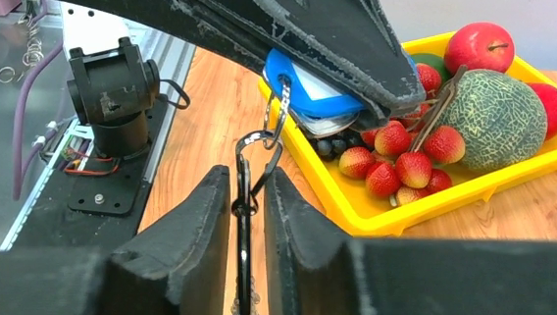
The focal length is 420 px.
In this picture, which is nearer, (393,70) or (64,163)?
(393,70)

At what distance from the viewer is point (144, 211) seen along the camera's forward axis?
1.514 feet

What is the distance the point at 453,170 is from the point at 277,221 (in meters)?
0.465

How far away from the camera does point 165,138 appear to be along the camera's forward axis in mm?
529

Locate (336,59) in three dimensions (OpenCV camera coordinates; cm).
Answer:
(1.3, -2.3, 9.8)

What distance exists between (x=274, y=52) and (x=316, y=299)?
6.8 cm

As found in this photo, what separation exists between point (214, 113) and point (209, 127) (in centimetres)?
2.7

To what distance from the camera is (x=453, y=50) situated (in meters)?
0.540

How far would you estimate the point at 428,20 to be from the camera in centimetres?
68.7

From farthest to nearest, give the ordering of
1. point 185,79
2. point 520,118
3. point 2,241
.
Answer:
point 185,79, point 520,118, point 2,241

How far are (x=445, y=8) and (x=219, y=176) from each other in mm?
659

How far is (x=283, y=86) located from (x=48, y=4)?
0.772 m

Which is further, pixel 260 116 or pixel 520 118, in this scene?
pixel 260 116

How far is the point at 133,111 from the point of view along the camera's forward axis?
0.422 m

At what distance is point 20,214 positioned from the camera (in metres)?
0.436

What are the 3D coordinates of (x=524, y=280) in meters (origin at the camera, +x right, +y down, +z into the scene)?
(0.019, 0.009, 0.035)

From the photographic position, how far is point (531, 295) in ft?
0.112

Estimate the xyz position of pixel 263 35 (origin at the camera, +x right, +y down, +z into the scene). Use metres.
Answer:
(-0.004, -0.029, 0.099)

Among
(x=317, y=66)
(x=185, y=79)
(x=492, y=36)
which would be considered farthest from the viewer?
(x=185, y=79)

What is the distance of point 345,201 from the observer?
41.5 cm

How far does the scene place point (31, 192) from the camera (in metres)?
0.455

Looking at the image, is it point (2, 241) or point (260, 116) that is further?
point (260, 116)

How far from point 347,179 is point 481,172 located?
0.147 m
